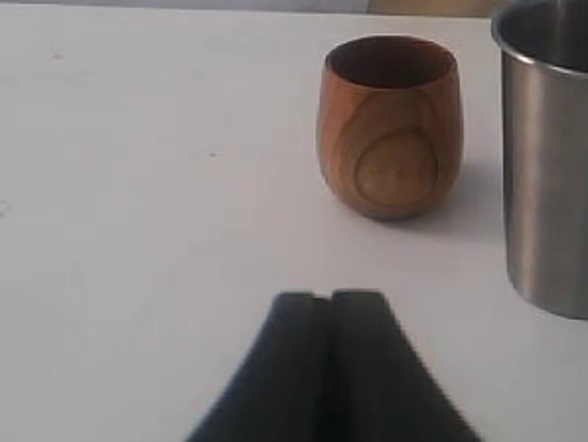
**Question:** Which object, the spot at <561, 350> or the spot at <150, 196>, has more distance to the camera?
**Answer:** spot at <150, 196>

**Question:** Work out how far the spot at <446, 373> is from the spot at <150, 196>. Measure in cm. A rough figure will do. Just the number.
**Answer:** 20

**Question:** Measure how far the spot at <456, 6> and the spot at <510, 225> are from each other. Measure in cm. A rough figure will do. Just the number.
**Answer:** 37

